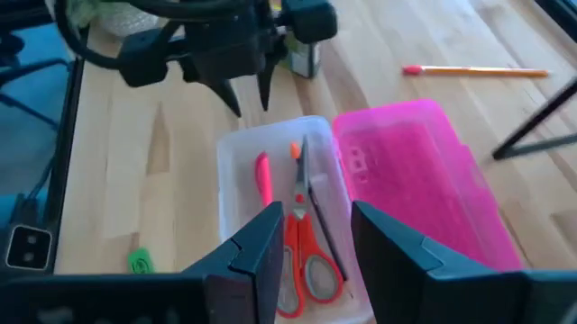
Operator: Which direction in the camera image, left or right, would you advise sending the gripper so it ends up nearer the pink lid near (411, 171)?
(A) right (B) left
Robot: A
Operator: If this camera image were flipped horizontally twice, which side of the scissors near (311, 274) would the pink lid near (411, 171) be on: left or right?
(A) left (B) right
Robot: B
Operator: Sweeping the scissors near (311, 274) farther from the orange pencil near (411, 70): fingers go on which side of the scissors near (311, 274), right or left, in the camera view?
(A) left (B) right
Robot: B
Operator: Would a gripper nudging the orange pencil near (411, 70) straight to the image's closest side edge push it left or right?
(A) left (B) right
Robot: B
